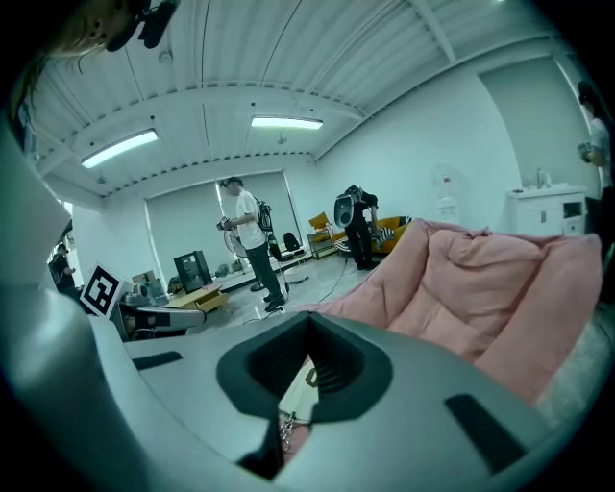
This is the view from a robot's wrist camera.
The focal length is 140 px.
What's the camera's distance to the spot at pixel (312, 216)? 3.92 m
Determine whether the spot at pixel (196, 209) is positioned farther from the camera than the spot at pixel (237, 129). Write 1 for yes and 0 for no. 1
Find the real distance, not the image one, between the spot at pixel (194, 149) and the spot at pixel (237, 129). 0.90 m
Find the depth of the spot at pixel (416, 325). 0.38 m
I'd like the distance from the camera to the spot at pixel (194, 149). 1.94 m
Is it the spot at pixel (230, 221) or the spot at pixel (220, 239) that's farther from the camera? The spot at pixel (220, 239)
